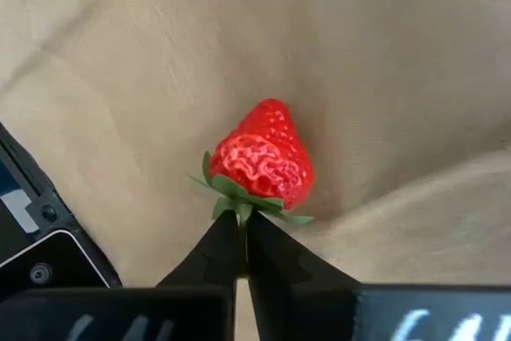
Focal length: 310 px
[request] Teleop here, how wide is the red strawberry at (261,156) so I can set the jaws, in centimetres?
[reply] The breadth of the red strawberry at (261,156) is about 3.1 cm.
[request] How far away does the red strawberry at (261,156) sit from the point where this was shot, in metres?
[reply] The red strawberry at (261,156) lies at roughly 0.100 m from the camera.
